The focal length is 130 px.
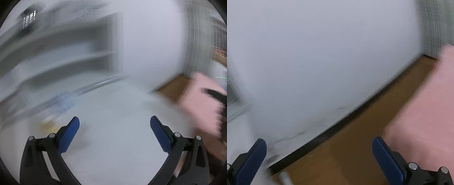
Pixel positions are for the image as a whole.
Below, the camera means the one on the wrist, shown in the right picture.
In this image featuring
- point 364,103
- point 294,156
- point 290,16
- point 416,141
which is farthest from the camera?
point 364,103

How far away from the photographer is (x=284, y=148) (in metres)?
0.816

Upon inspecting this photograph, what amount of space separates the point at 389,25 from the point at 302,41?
3.359 feet

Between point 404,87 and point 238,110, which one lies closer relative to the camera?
point 238,110

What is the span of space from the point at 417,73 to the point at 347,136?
1.284 metres

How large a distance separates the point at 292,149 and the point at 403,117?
79.8 centimetres

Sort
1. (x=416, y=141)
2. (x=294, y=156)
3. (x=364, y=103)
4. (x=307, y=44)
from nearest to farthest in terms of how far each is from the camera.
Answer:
1. (x=416, y=141)
2. (x=307, y=44)
3. (x=294, y=156)
4. (x=364, y=103)

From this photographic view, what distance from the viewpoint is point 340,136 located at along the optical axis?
101.9 cm

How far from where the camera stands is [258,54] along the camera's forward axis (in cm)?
54.8

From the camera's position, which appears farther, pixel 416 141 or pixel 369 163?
pixel 369 163

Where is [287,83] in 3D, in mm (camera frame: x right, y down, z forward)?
(-303, -56, 706)

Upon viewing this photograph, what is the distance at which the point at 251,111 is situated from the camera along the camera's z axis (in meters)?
0.601

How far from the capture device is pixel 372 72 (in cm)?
120.2

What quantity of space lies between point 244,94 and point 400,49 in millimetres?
1652

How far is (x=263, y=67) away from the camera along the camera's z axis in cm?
58.8

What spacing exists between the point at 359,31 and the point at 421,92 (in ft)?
2.288

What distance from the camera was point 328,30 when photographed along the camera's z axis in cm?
78.9

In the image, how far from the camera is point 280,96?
2.296 feet

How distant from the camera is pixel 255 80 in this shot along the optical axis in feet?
1.893

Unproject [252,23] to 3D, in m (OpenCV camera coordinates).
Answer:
(-0.413, -0.361, 0.472)

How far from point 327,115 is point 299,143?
0.299m

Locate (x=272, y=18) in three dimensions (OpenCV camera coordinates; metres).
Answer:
(-0.332, -0.402, 0.535)
